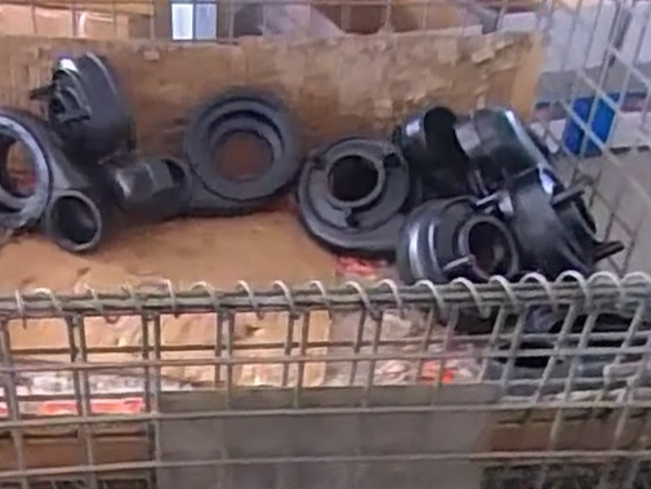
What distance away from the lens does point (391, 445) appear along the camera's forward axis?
626mm

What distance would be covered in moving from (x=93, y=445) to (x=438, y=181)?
1.670 ft

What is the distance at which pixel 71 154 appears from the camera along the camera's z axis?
94.9 cm

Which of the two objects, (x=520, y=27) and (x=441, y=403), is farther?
(x=520, y=27)

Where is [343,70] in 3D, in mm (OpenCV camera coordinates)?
(20, -216, 1061)

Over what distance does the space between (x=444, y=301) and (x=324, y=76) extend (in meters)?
0.545

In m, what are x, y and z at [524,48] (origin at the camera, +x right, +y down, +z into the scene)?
(0.240, -0.240, 1.076)

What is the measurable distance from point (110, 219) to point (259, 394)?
0.456m

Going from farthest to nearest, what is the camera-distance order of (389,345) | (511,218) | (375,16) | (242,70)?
(375,16) > (242,70) > (511,218) > (389,345)

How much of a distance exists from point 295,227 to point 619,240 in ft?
1.155

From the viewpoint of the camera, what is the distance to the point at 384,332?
1.895 feet

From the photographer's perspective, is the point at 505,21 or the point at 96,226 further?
the point at 505,21

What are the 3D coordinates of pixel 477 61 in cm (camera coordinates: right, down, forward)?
(18.3, -22.4, 106.6)

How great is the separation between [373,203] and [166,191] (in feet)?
0.796

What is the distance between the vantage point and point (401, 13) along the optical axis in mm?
1065

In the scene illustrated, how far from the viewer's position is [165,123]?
107.7cm

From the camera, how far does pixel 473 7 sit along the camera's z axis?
1070 millimetres

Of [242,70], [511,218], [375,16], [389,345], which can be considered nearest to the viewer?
[389,345]

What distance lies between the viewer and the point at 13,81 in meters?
1.019

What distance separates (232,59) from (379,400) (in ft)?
1.823

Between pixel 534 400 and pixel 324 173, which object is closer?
pixel 534 400

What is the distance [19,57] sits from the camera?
98.2cm

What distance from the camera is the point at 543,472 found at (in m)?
0.670
